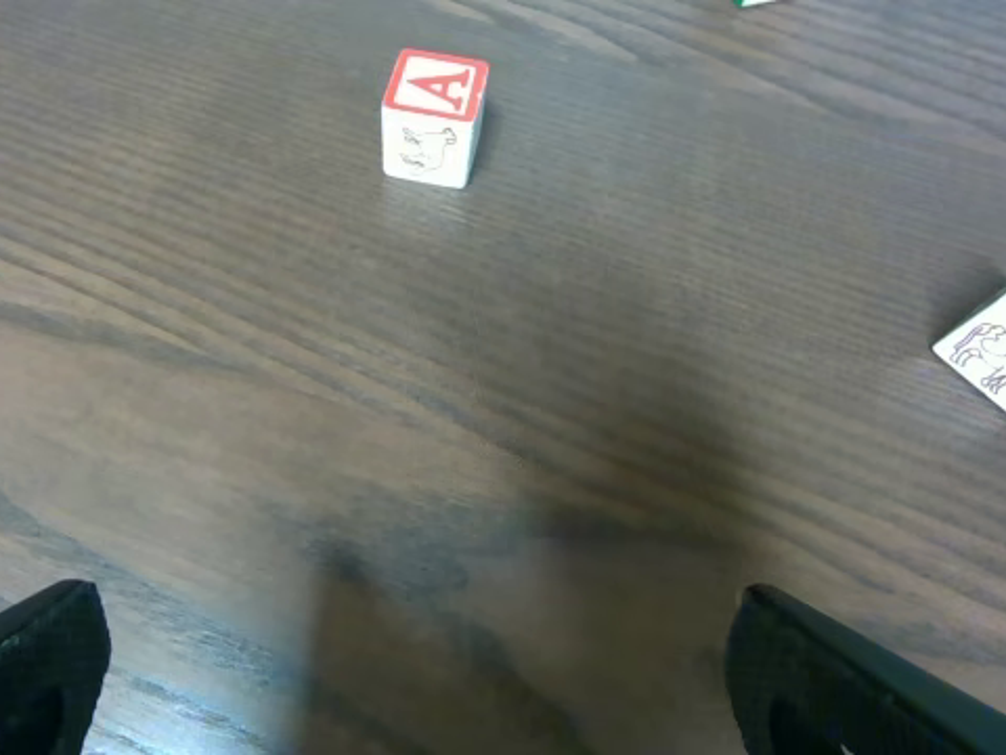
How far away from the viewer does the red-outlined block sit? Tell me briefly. 221 mm.
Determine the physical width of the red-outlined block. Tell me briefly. Close to 30 mm.
